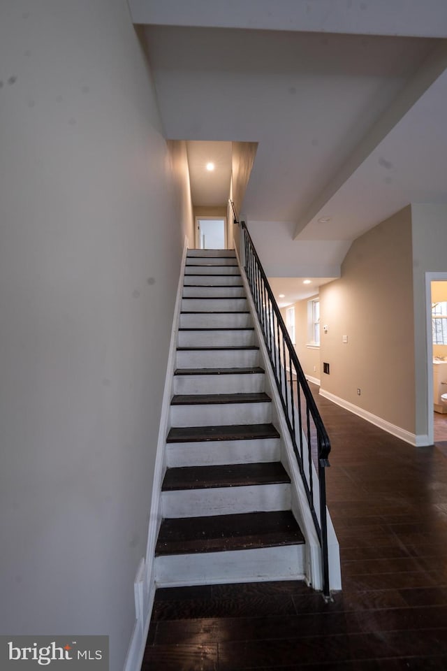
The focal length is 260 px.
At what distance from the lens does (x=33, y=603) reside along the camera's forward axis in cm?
52

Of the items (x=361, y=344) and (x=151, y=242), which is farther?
(x=361, y=344)

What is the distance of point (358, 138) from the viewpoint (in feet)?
7.41

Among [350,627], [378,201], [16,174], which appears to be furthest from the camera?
[378,201]

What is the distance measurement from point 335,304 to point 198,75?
399 cm

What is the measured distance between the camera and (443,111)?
5.79ft

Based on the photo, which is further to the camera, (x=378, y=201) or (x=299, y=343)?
(x=299, y=343)

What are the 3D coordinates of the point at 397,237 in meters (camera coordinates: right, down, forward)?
(2.19, -1.23, 3.28)

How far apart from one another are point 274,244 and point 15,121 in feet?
13.3

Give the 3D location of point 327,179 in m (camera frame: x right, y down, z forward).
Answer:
(1.15, -1.71, 2.87)

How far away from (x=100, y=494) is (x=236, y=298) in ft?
8.43

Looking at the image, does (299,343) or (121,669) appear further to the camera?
(299,343)

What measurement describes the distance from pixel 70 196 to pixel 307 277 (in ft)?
14.5

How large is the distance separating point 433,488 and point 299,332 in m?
5.92

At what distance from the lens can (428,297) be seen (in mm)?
3031

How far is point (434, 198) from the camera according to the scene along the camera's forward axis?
293 centimetres

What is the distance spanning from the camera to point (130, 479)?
43.3 inches

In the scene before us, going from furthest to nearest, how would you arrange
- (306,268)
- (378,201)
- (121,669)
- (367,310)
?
(306,268) > (367,310) > (378,201) > (121,669)

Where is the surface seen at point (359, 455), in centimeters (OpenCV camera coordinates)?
(146, 129, 281)

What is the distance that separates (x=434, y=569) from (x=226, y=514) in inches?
46.6

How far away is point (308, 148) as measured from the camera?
2381 millimetres

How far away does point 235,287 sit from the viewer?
340cm

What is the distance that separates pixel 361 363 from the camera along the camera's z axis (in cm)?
408
